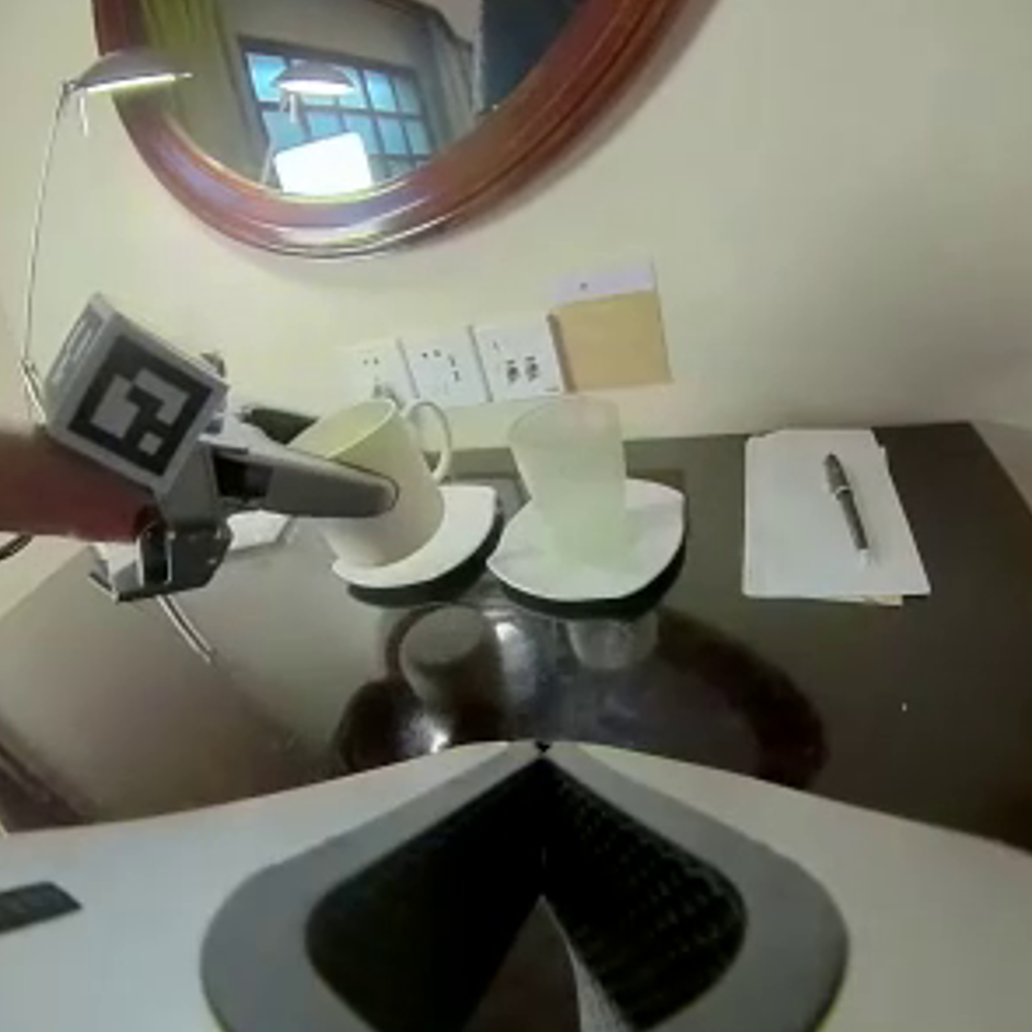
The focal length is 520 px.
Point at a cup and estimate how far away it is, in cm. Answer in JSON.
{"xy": [585, 463], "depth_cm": 32.7}
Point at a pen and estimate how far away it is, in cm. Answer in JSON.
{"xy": [834, 470], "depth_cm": 38.7}
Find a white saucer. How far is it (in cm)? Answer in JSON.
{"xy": [522, 557], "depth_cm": 39.5}
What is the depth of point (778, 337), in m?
0.450
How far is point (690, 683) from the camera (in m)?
0.272
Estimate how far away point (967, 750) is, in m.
0.188
